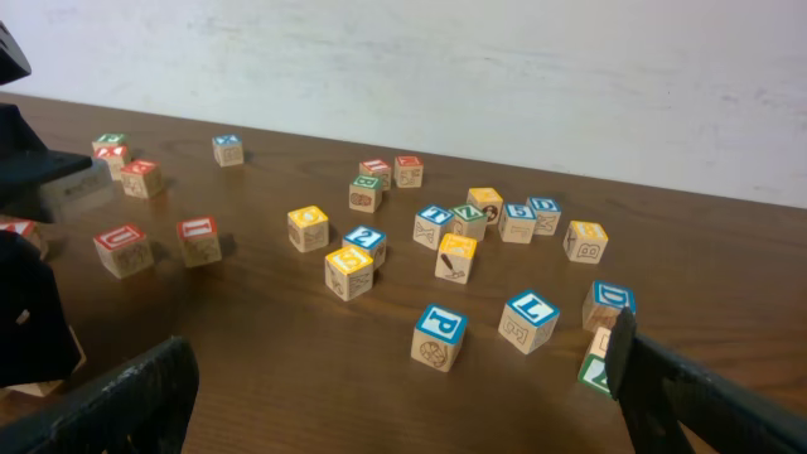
The side offset from the fingertips to the cube @ (438, 336) works out to 2.5 cm to the right.
The range from the camera to the cube @ (438, 336) is 27.9 cm.
